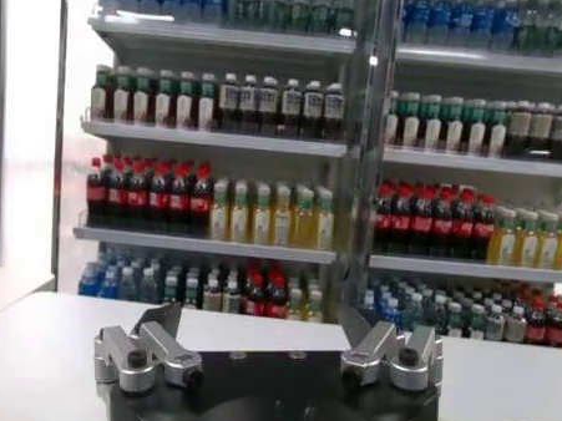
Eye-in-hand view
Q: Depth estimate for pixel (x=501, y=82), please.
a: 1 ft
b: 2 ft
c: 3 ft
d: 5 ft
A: d
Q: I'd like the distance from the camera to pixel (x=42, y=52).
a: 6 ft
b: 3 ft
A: a
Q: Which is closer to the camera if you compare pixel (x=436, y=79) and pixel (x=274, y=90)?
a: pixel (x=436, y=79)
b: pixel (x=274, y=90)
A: b
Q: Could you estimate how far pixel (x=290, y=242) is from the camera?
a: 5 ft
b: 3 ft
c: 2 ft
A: a
